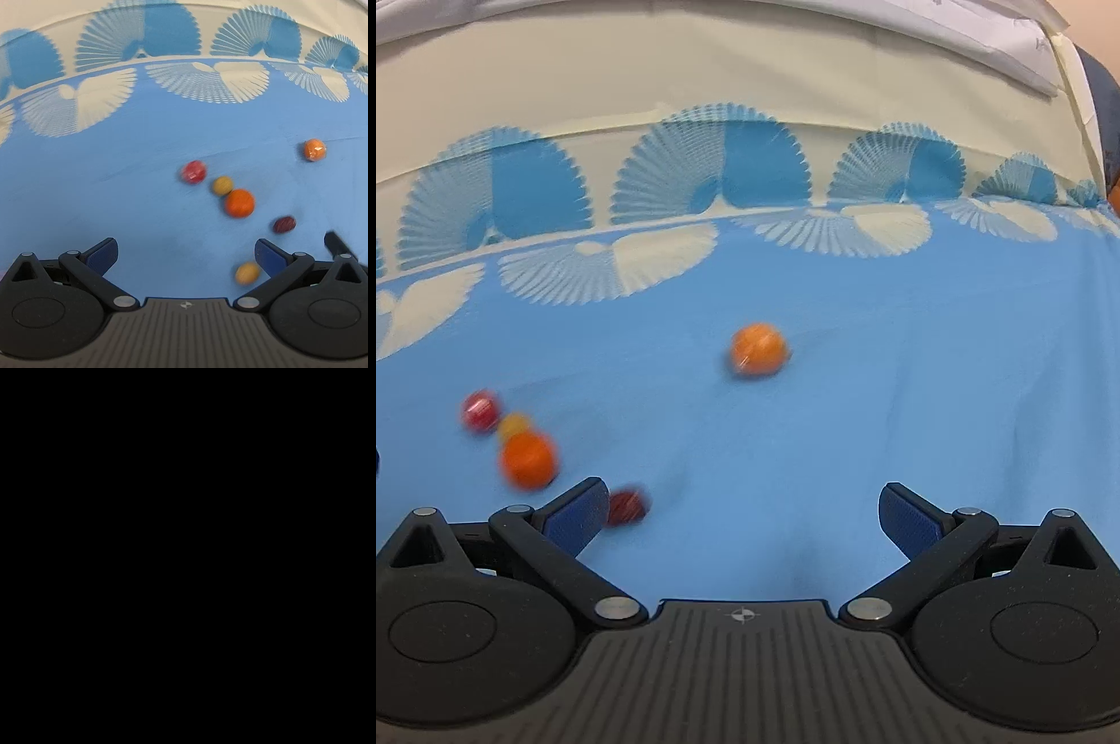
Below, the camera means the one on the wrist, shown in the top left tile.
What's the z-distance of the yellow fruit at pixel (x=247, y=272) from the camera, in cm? 21.6 centimetres
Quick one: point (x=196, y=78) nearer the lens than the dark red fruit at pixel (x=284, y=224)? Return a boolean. false
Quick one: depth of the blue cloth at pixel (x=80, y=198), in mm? 276 millimetres
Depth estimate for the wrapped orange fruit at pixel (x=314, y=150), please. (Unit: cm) 29.3 centimetres
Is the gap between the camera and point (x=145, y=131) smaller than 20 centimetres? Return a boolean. false
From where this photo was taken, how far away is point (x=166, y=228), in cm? 25.9 centimetres
